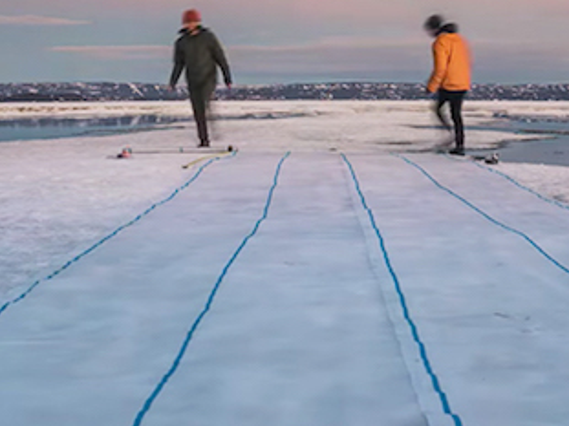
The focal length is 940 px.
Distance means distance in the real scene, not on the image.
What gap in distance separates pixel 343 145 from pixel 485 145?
2243 millimetres

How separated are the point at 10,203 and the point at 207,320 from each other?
431cm

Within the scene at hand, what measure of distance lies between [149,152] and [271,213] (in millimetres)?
5715

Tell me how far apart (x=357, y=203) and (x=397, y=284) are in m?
2.60

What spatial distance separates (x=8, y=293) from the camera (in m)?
4.18

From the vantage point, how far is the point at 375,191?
7485 mm

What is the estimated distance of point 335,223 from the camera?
585cm

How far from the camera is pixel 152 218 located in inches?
243

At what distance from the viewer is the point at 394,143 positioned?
45.1 feet

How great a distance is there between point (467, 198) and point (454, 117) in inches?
183

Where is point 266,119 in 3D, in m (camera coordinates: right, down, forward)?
(-0.40, -2.17, 22.45)

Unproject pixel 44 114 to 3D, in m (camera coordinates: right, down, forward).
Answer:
(-7.20, -2.93, 29.30)

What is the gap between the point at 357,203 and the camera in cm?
668

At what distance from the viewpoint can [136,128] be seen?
20.2 meters

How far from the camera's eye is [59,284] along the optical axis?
14.0 ft

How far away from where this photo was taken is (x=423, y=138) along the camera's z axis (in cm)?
1507

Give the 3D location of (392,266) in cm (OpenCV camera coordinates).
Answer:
(53, 26, 451)
